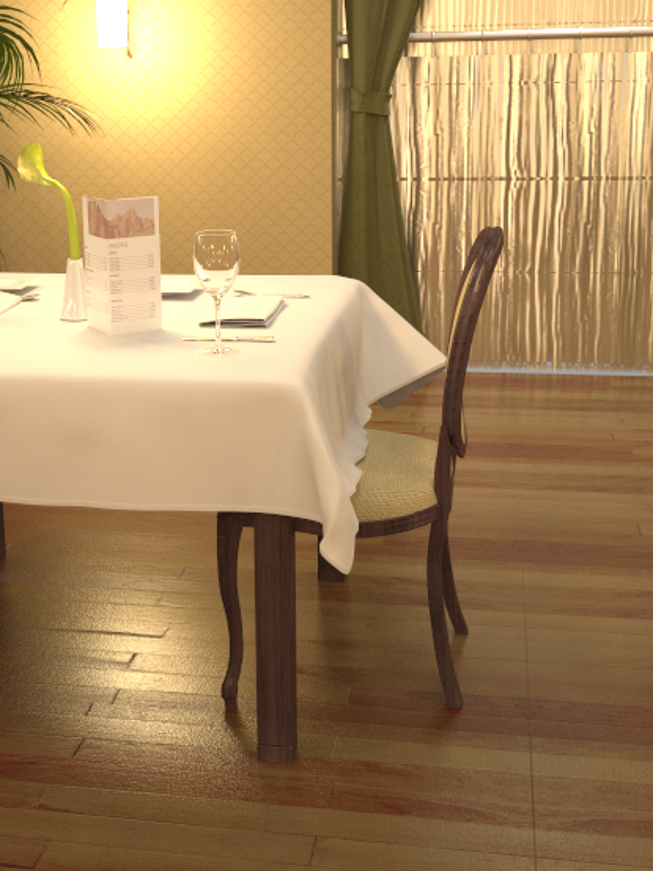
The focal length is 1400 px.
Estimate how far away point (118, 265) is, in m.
2.793
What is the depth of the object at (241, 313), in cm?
299.5
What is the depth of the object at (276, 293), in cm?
320.0
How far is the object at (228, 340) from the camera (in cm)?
274.8
